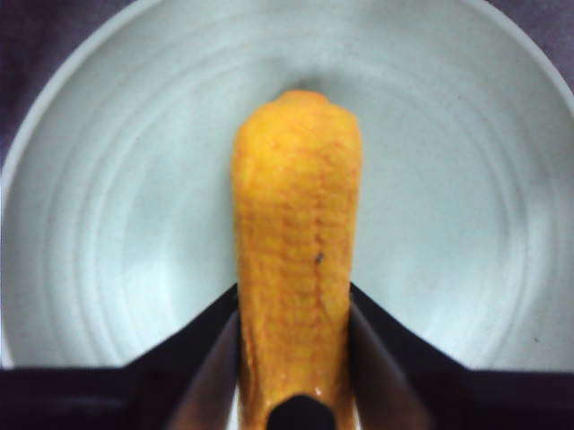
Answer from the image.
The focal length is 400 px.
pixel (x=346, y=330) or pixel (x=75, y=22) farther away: pixel (x=75, y=22)
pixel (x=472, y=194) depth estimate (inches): 6.1
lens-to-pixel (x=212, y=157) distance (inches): 5.6
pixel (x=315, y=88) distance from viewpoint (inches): 5.6
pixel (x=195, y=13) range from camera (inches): 4.7
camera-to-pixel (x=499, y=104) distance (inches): 5.6
